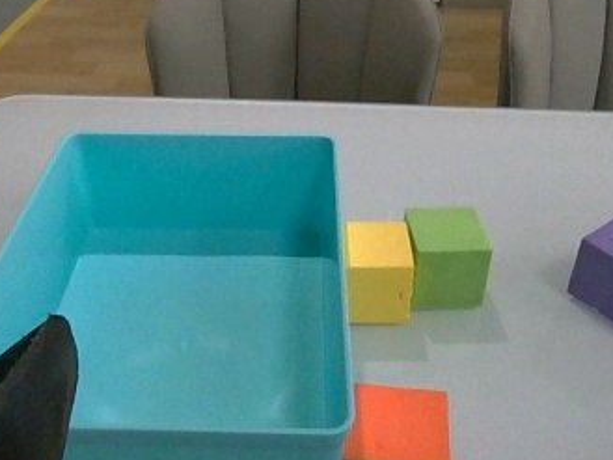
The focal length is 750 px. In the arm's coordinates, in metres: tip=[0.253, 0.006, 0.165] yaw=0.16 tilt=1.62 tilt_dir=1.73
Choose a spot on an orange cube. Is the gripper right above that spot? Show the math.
Orange cube: pixel (397, 449)
Where the gripper would land: below the image
Offset right in the image ≈ 0.057 m
Offset up in the image ≈ 0.234 m
Image right, in the arm's axes = (cos(yaw), sin(yaw)) = (cos(0.16), sin(0.16)) = (0.987, 0.159)
Image up, in the arm's axes = (-sin(yaw), cos(yaw)) = (-0.159, 0.987)
Move = offset right × image right + offset up × image up = 0.057 × (0.987, 0.159) + 0.234 × (-0.159, 0.987) = (0.019, 0.240) m
Target = tip + move = (0.253, 0.006) + (0.019, 0.240) = (0.272, 0.246) m
Length of the move = √(0.019² + 0.240²) = 0.241 m
Lined up (within 0.02 m)? 0.241 ≥ 0.02, so no
